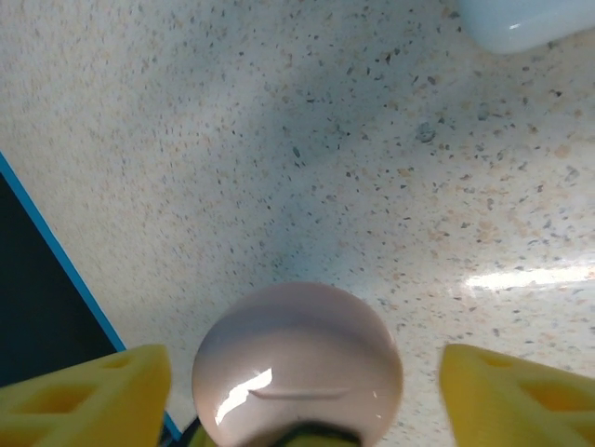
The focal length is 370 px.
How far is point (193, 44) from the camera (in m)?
0.188
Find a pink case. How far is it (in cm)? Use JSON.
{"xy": [297, 363], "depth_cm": 8.0}
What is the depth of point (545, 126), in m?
0.120
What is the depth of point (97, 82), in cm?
25.1
